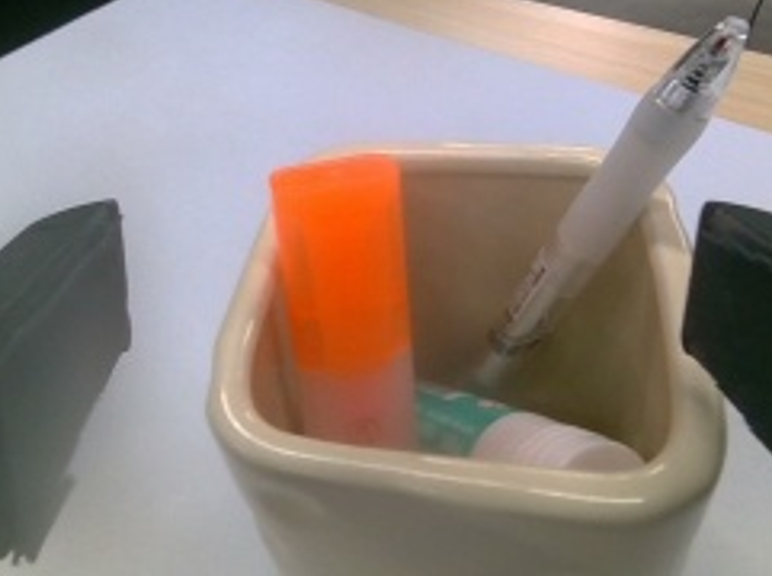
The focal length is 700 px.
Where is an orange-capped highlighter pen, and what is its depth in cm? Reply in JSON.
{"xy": [334, 196], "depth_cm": 12.6}
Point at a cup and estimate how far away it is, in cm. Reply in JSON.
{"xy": [363, 510], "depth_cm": 10.2}
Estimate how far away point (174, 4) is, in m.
0.50
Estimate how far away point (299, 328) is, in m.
0.13
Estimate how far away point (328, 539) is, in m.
0.11
